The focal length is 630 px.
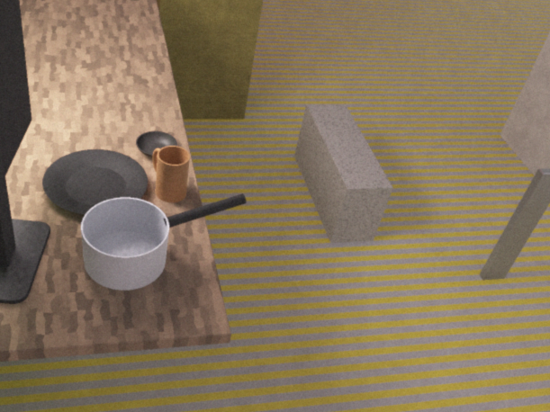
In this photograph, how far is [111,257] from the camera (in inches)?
45.14

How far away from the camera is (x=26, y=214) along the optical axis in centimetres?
131.7

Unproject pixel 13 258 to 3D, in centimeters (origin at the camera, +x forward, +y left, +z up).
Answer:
(120.7, 51.6, -10.4)

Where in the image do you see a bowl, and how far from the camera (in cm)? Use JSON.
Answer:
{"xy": [154, 141], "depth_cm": 157.5}

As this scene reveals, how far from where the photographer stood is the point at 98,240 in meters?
1.290

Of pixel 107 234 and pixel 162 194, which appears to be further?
pixel 162 194

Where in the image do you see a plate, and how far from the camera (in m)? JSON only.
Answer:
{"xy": [93, 179], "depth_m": 1.431}

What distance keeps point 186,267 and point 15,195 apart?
0.427 m

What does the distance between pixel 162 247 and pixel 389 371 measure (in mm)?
1264

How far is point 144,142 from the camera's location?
5.116 ft

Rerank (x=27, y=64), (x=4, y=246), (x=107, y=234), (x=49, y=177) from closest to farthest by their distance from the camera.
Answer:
(x=4, y=246)
(x=107, y=234)
(x=49, y=177)
(x=27, y=64)

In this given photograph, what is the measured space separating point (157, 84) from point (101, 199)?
0.533 metres

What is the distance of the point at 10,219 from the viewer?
117.1 cm

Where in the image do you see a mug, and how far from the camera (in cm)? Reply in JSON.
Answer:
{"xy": [171, 174], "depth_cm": 136.8}

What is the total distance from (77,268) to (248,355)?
1033 millimetres

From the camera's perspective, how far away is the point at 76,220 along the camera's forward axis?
1328mm

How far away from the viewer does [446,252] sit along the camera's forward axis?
2709mm

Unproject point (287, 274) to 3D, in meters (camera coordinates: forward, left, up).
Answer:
(2.453, -0.048, -0.268)

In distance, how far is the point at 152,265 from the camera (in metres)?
1.202
